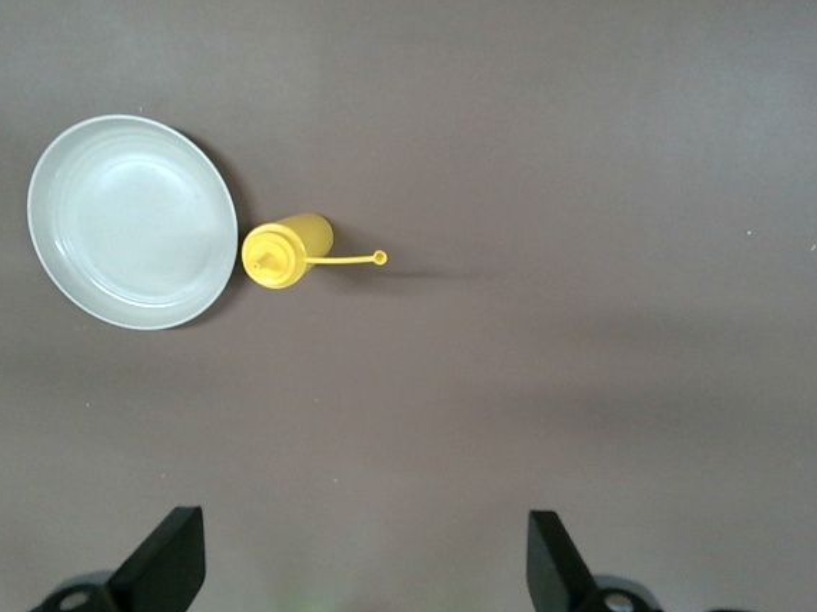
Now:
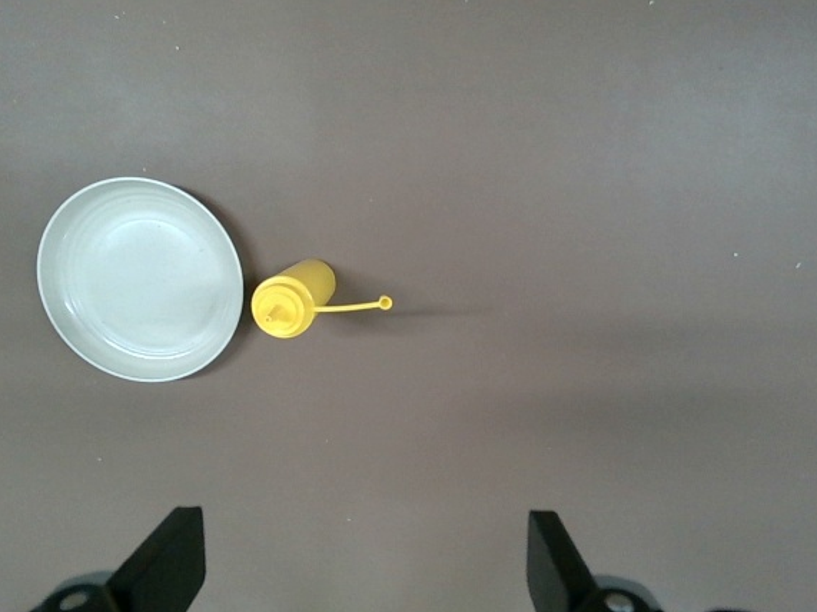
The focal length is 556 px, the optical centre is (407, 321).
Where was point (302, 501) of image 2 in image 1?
[289, 458]
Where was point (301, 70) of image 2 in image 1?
[307, 11]
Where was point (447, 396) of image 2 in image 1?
[441, 361]
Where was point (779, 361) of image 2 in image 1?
[784, 345]
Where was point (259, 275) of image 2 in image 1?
[254, 224]
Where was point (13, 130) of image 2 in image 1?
[5, 59]
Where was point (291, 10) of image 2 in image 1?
out of view
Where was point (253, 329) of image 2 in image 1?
[246, 279]
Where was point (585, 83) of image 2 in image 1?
[605, 41]
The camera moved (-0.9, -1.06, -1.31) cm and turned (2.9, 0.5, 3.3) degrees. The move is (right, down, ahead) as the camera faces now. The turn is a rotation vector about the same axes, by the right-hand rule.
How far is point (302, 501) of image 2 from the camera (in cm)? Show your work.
In image 1: (289, 458)
Lens distortion: small
With the camera's turn undone = (289, 458) rotated by (-2.9, -0.5, -3.3) degrees = (291, 495)
Disparity in x = 291 - 302 = -11 px
Pixels from centre = 291 - 407 = -116 px
Depth = (focal length * move right - pixels from centre * move ahead) / disparity = (556 * (-0.9) - (-116) * (-1.31)) / (-11) = (-500.4 - 151.96) / (-11) = -652.36 / (-11) = 59.3 cm
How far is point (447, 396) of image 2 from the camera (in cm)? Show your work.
In image 1: (441, 361)
Lens distortion: small
With the camera's turn undone = (441, 361) rotated by (-2.9, -0.5, -3.3) degrees = (439, 387)
Disparity in y = 387 - 396 = -9 px, too small to triangulate
Estimated depth: about 57.5 cm
